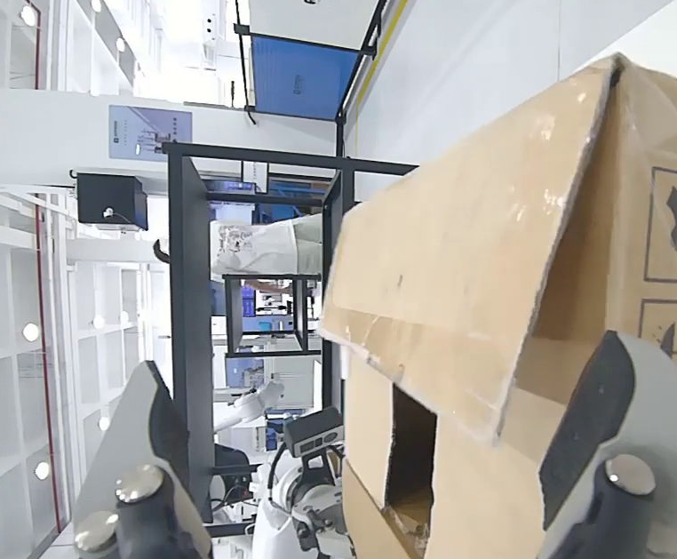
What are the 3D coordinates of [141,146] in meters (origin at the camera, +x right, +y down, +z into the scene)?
(-1.585, -1.046, 3.755)

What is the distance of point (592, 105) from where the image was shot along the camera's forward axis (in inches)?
4.53

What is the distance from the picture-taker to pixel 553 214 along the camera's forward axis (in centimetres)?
11.6

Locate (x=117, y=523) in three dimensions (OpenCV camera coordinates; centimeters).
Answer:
(-3.8, 4.2, 7.5)

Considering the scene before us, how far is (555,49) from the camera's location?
1.219m

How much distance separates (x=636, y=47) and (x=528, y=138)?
22.1 centimetres

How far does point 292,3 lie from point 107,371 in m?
4.734

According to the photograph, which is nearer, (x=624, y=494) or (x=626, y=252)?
(x=624, y=494)

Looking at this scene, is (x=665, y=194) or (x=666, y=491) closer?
(x=666, y=491)

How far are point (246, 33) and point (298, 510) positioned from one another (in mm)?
3149

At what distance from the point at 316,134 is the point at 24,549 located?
4961 millimetres

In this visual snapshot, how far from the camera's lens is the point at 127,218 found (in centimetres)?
393.5

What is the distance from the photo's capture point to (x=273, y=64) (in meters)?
3.240

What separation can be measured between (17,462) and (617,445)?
226.58 inches

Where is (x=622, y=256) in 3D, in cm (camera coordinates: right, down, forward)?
(8.1, -0.6, 11.3)

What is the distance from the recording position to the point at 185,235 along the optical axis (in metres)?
0.886

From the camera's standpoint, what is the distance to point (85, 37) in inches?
193.42

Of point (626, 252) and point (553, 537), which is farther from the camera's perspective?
point (626, 252)

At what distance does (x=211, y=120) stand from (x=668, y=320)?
4.047 metres

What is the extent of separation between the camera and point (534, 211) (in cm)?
12.4

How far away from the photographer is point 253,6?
2.721 m
